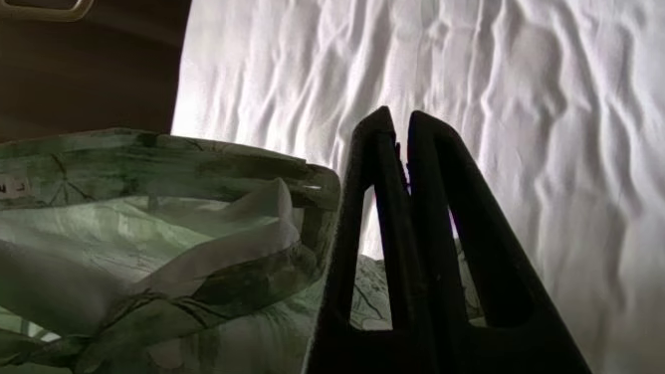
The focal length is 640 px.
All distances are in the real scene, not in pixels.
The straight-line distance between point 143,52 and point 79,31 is 17 centimeters.
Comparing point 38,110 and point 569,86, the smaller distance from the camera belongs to point 569,86.
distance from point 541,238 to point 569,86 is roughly 12 centimeters
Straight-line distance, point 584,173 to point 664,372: 14 centimeters.
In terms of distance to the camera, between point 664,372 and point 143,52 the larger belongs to point 143,52.
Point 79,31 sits 160 centimeters from the camera.
